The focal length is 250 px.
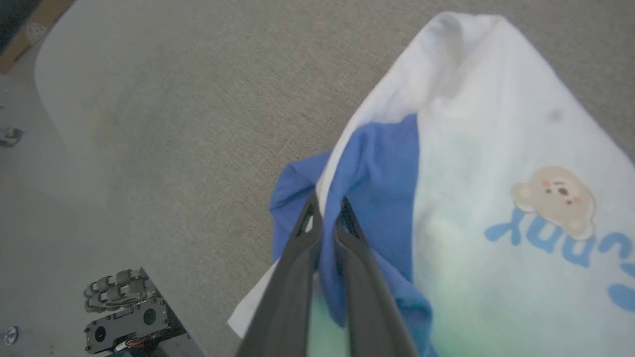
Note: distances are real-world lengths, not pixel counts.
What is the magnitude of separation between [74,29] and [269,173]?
0.366 metres

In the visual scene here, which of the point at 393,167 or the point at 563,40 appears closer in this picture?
the point at 393,167

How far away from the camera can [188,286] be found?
0.170 meters

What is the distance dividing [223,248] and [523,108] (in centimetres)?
20.9

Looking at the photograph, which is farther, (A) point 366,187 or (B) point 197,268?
(B) point 197,268

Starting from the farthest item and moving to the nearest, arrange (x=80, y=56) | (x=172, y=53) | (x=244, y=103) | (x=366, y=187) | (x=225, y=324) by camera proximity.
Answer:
(x=80, y=56), (x=172, y=53), (x=244, y=103), (x=225, y=324), (x=366, y=187)

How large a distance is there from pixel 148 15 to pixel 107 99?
0.356 feet

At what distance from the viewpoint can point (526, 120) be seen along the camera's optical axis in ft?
0.465

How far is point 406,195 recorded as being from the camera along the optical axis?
5.05 inches

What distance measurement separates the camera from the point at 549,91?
0.143m

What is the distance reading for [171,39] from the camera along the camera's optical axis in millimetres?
239

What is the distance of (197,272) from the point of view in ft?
0.556

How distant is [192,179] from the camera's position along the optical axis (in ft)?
0.617

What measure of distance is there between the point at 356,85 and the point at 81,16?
398 mm

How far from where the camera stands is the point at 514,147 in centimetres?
14.0

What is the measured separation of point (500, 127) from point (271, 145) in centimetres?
14.5

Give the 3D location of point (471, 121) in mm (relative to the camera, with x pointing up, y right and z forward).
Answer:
(32, 89, 141)

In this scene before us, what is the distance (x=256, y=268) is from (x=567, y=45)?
0.254m

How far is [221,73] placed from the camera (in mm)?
208

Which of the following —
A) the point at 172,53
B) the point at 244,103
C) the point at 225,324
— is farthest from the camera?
the point at 172,53

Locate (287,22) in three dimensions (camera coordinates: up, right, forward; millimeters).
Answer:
(134, -25, 209)

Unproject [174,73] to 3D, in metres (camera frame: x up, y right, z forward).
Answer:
(0.097, -0.132, 0.223)

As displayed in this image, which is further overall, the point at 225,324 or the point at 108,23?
the point at 108,23
